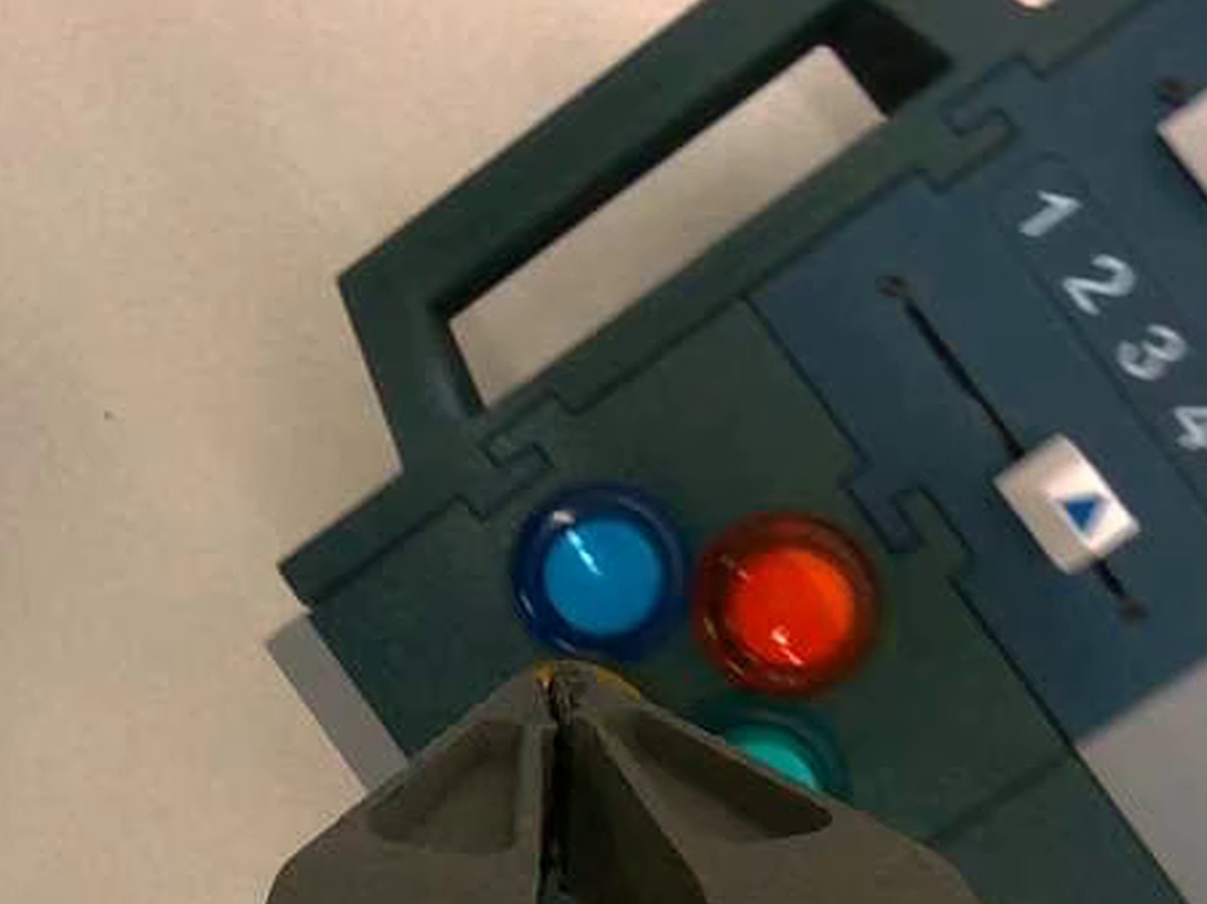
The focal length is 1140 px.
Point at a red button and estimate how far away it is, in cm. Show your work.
Position in the image: (785, 592)
Edge pixels: (697, 604), (873, 604)
Size in the image = 873 - 697 = 176 px
Real size ≈ 3.0 cm
Depth = focal length * real size / size in the image = 1140 * 3.0 / 176 = 19.4 cm
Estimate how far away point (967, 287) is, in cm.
19.5
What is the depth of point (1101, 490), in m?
0.182
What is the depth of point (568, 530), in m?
0.198
